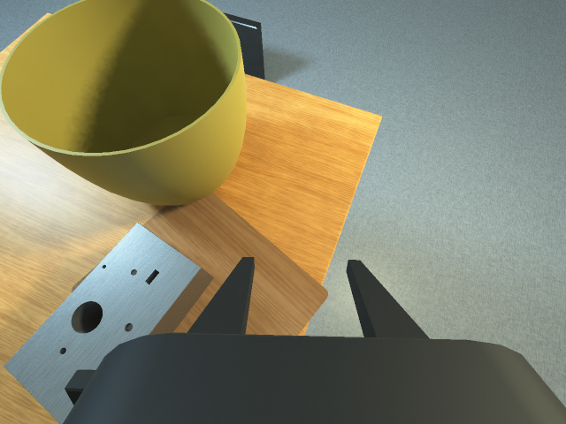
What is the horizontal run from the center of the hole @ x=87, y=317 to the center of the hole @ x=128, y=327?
47mm
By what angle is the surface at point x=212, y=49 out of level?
85 deg
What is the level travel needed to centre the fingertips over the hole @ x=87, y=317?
214mm
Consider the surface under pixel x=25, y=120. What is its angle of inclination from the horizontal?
89 deg
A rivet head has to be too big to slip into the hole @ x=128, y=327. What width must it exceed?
8mm
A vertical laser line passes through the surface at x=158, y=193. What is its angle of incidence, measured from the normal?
81 deg
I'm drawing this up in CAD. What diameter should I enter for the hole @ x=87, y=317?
32mm
